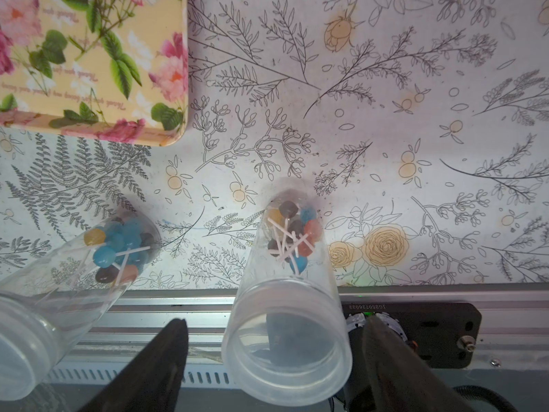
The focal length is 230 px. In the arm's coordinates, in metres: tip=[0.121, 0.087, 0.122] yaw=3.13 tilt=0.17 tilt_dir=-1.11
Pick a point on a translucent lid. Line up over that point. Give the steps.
Translucent lid: pixel (2, 346)
Spot straight below the gripper: (286, 220)
Error right in the picture: about -0.134 m
Error up in the picture: about -0.021 m
Picture right, in the arm's axes = (cos(yaw), sin(yaw)) = (cos(3.13), sin(3.13)) = (-1.000, 0.012)
Picture up, in the arm's axes = (-sin(yaw), cos(yaw)) = (-0.012, -1.000)
Move = error right * picture right + error up * picture up = -0.134 * (-1.000, 0.012) + (-0.021) * (-0.012, -1.000) = (0.134, 0.019) m
New position = tip + move = (0.121, 0.087) + (0.134, 0.019) = (0.255, 0.106) m
Distance to move = sqrt(0.134^2 + 0.019^2) = 0.135 m
Lined up before the move (within 0.02 m)? 0.135 >= 0.02, so no
